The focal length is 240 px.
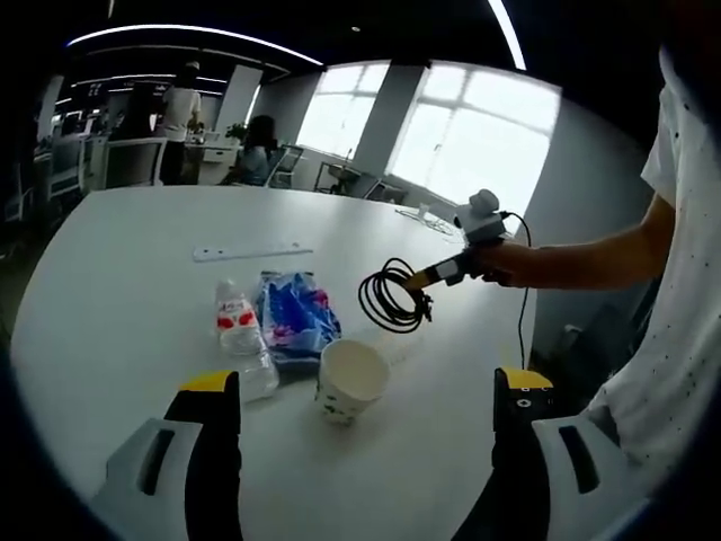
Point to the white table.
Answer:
(124, 282)

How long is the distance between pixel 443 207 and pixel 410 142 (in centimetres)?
97.4

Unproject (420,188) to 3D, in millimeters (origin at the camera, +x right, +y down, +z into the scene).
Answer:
(640, -941, 2641)

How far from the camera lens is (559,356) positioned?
169.3cm

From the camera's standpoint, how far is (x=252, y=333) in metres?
0.24

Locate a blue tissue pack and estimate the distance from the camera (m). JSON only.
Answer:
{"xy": [292, 317], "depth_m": 0.306}

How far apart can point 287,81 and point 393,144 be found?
13.109ft

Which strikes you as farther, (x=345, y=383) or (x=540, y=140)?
(x=540, y=140)

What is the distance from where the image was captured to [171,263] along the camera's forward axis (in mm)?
338

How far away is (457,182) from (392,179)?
0.86 m

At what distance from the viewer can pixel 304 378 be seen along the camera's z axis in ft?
0.88

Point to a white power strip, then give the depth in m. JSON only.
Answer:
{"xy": [250, 250], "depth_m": 0.485}

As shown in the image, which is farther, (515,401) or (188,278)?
(188,278)

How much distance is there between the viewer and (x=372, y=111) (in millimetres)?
2876

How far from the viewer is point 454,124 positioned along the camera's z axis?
224.4 cm

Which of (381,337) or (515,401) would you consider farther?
(381,337)

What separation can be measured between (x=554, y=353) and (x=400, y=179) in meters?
2.68

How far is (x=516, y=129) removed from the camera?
178.7 cm

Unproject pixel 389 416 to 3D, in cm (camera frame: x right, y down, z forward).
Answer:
(2.9, 18.4, 25.5)

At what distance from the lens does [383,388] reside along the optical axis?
0.665 ft

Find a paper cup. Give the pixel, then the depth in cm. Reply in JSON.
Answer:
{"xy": [350, 380], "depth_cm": 20.1}
